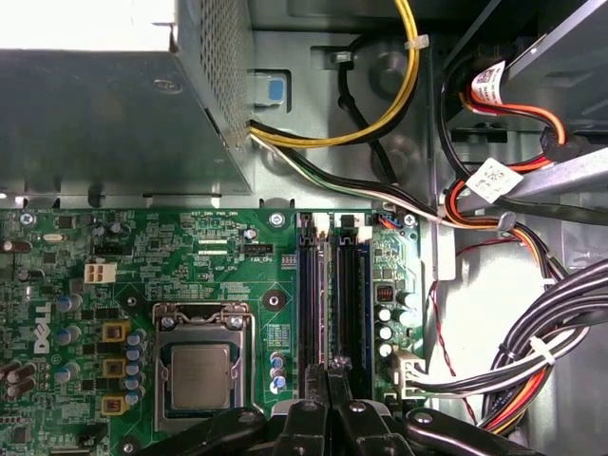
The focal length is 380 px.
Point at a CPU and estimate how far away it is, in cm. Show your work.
Pixel: (200, 376)
Edges: (200, 344), (200, 411)
Size in the image = 411 - 344 = 67 px
Real size: about 3.4 cm
Distance from the camera = focal length * real size / size in the image = 380 * 3.4 / 67 = 19.3 cm
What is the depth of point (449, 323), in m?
0.22
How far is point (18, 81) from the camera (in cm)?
7.5
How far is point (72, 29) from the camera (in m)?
0.06
